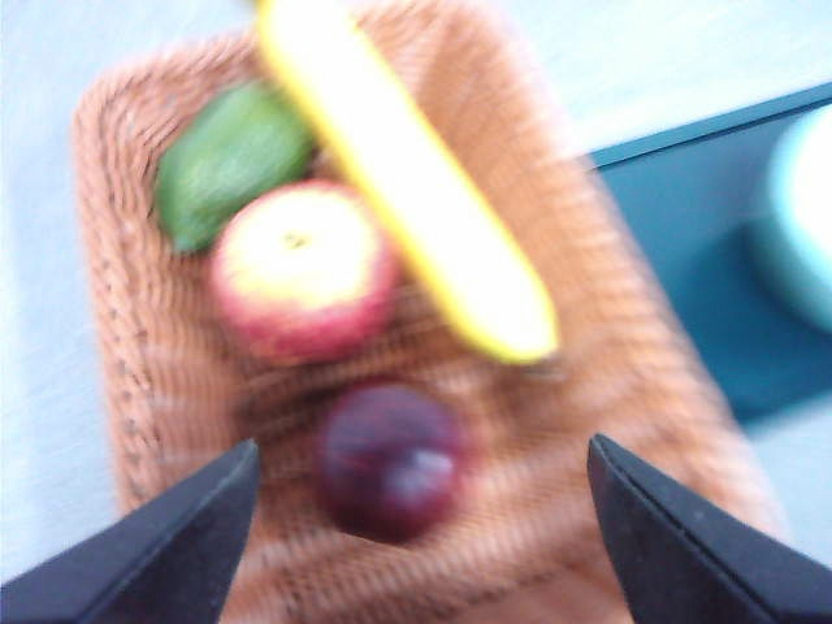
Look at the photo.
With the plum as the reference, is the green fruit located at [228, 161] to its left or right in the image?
left
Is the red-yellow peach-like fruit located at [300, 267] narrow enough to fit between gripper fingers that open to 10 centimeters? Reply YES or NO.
YES
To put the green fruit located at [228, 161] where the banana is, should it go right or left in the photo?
right
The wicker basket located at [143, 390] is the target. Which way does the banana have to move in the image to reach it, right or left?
left
